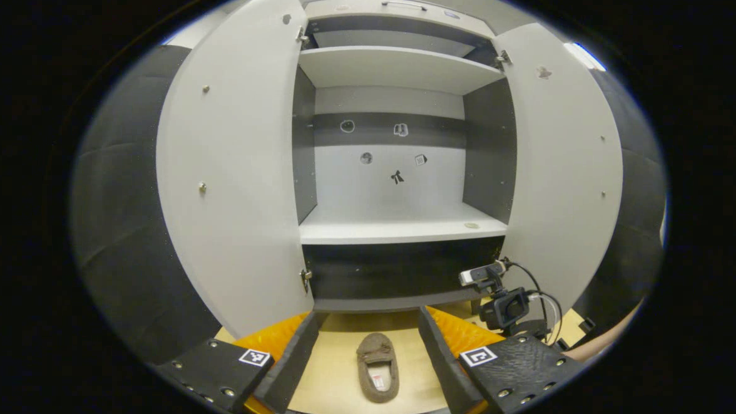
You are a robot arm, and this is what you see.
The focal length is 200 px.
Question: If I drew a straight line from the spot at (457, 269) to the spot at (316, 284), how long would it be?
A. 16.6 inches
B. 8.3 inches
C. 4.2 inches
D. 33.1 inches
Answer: A

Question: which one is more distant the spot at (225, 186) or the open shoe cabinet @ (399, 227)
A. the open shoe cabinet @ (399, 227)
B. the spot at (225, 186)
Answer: A

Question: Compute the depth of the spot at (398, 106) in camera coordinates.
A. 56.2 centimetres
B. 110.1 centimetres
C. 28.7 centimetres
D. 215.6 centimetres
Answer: A

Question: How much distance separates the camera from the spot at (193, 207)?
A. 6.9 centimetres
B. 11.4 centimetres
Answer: B

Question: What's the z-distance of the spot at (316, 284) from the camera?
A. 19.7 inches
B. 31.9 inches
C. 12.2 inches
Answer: A

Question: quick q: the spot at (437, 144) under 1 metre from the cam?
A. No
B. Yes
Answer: B

